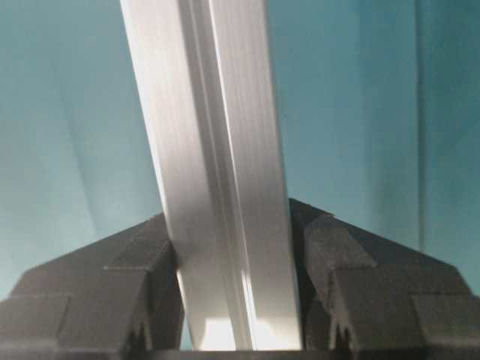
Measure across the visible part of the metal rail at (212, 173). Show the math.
Real span ≈ 3.0 cm
Edges: (157, 180), (282, 166)
Span in the image = √((282 - 157)² + (180 - 166)²) = 126 px
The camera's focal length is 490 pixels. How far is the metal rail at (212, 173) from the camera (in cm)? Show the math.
Depth = focal length × real span / span in the image = 490 × 3.0 / 126 = 11.7 cm
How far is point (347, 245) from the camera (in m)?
0.104
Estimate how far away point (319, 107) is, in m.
0.468
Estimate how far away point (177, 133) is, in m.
0.113
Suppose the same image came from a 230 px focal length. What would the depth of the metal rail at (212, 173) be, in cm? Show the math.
Depth = focal length × real span / span in the image = 230 × 3.0 / 126 = 5.5 cm
